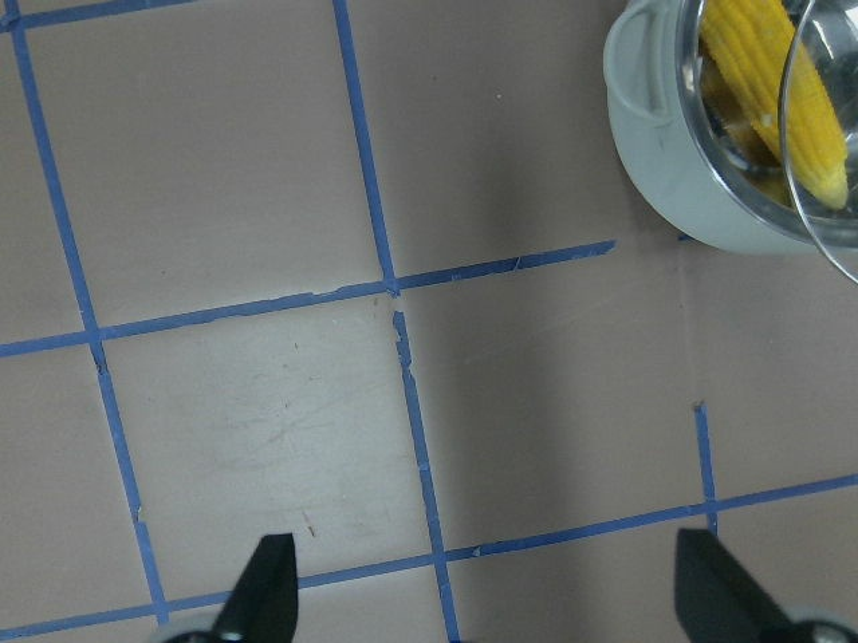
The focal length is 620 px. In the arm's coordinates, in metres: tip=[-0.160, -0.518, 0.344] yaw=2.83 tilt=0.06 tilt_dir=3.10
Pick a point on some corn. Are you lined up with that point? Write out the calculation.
Corn: at (746, 34)
Going straight down, the gripper lands at: (424, 353)
Error right in the image: about 0.205 m
Error up in the image: about 0.215 m
Image right, in the arm's axes = (cos(yaw), sin(yaw)) = (cos(2.83), sin(2.83)) = (-0.952, 0.307)
Image up, in the arm's axes = (-sin(yaw), cos(yaw)) = (-0.307, -0.952)
Move = error right * image right + error up * image up = 0.205 * (-0.952, 0.307) + 0.215 * (-0.307, -0.952) = (-0.261, -0.142) m
Goal = tip + move = (-0.160, -0.518) + (-0.261, -0.142) = (-0.421, -0.660) m
Distance to move = sqrt((-0.261)^2 + (-0.142)^2) = 0.297 m
Lined up (within 0.02 m)? 0.297 >= 0.02, so no
